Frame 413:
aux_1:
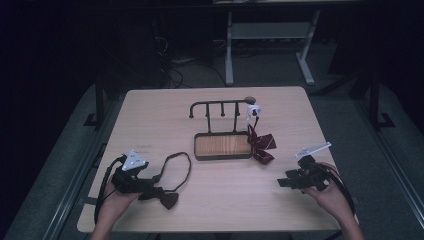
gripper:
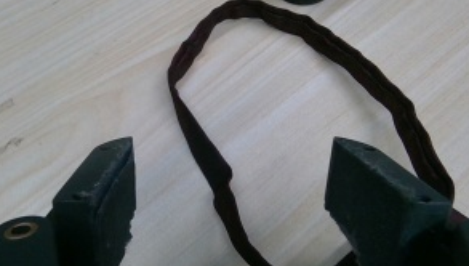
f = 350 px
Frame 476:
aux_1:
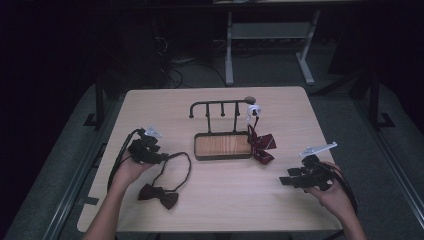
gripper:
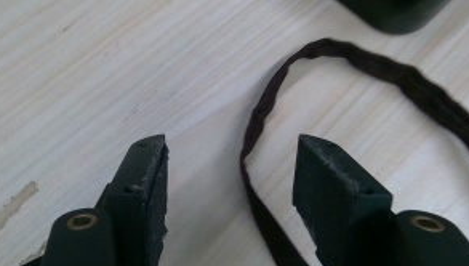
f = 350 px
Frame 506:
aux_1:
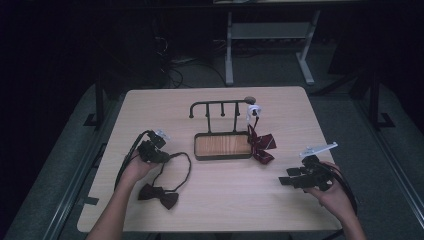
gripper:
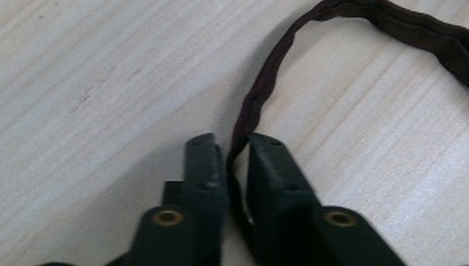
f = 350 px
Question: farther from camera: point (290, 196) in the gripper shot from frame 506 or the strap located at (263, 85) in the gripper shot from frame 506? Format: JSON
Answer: {"result": "strap located at (263, 85) in the gripper shot from frame 506"}

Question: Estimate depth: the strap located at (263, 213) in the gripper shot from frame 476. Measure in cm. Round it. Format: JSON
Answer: {"result_cm": 14}

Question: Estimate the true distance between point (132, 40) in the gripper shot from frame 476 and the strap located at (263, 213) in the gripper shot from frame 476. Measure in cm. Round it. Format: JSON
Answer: {"result_cm": 10}

